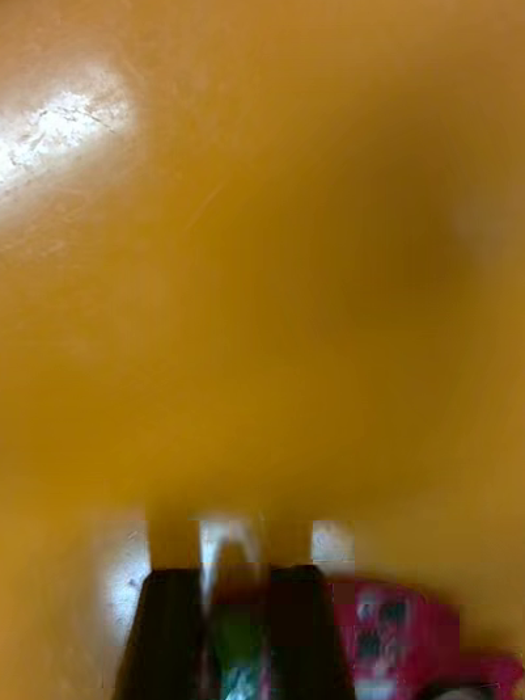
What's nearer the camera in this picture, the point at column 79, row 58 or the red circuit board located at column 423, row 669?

The point at column 79, row 58

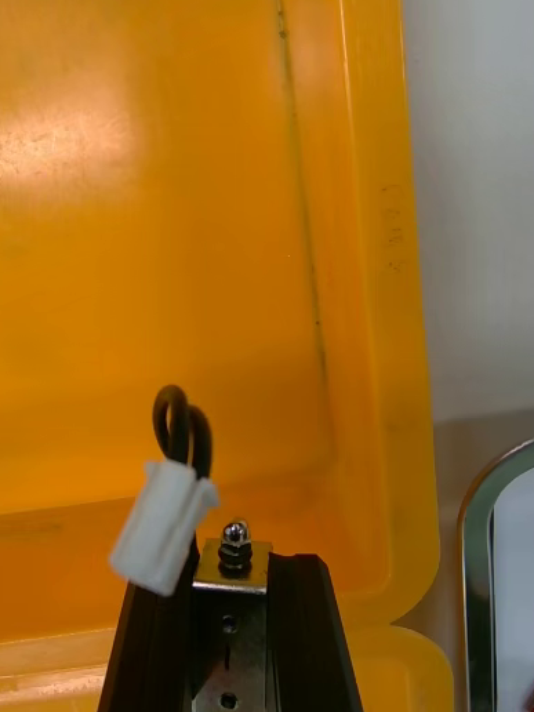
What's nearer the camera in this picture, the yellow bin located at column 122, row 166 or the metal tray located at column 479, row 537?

The yellow bin

